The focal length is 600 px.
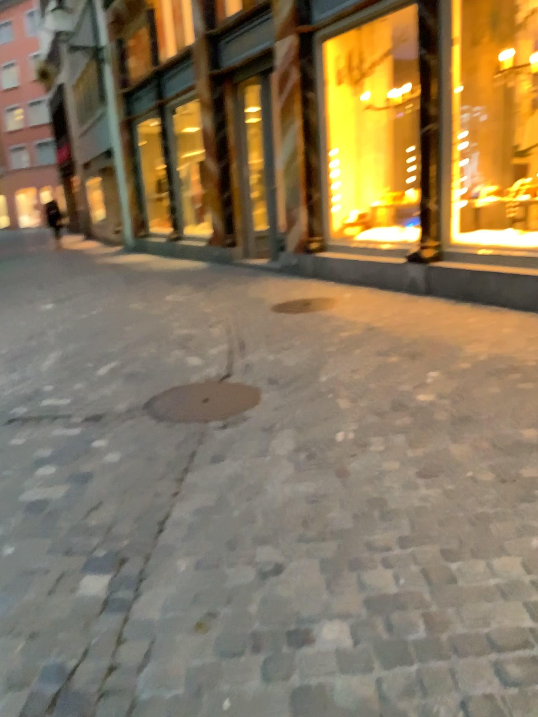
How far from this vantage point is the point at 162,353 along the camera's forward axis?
4797 mm

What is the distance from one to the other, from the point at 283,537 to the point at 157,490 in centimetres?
71

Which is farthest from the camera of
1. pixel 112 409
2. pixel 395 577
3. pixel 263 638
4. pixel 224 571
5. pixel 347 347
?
pixel 347 347

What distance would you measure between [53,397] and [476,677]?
10.2 ft

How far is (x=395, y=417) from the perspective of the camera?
3201 millimetres

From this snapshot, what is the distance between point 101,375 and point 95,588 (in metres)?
2.47

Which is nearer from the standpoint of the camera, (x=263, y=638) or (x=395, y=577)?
(x=263, y=638)

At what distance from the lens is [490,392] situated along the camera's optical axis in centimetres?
338

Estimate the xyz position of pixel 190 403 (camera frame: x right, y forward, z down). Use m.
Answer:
(-0.48, 3.71, 0.33)

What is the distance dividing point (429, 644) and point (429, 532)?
546 millimetres

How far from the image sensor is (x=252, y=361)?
447cm

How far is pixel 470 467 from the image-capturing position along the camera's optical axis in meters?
2.56

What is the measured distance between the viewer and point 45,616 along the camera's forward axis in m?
1.87

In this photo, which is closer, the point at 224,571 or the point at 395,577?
the point at 395,577

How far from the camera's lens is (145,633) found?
178 cm

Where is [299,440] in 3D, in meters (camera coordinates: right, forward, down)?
(0.16, 3.05, 0.45)

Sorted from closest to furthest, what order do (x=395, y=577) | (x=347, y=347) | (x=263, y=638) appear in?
(x=263, y=638)
(x=395, y=577)
(x=347, y=347)

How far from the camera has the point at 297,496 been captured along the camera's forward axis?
2.50 meters

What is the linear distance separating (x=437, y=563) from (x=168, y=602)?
882 mm

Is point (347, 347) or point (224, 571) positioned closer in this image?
point (224, 571)

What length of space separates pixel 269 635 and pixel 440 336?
3272mm

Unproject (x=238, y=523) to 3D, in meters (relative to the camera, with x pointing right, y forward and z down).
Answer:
(-0.11, 2.33, 0.67)

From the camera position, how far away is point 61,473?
2.84 metres
